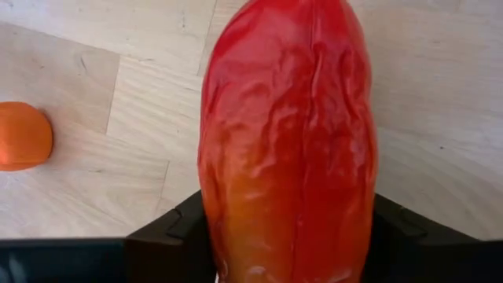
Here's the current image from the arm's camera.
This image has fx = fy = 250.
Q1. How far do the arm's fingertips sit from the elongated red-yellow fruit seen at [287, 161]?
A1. 5.0cm

